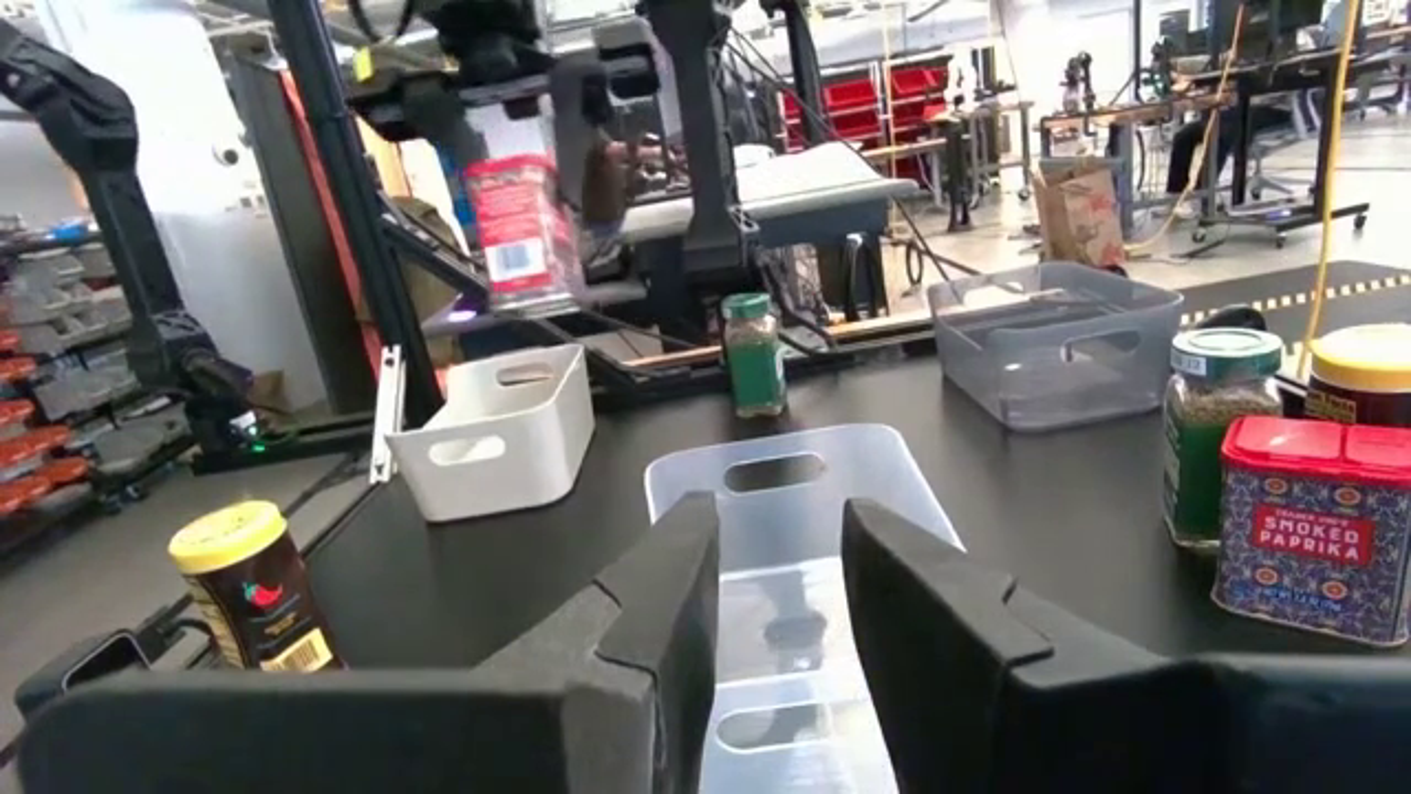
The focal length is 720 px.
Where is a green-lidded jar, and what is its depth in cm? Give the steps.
Pixel: (752, 327)
Edge pixels: (727, 357), (782, 352)
Apparent span = √((782 - 727)² + (357 - 352)²) = 55 px
Actual span ≈ 5.0 cm
Depth = focal length × actual span / apparent span = 720 × 5.0 / 55 = 65.5 cm
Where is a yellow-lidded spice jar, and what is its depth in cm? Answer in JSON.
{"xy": [232, 550], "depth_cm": 34.2}
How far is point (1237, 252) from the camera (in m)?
3.237
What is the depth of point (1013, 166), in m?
3.909
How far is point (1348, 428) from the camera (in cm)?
30.0
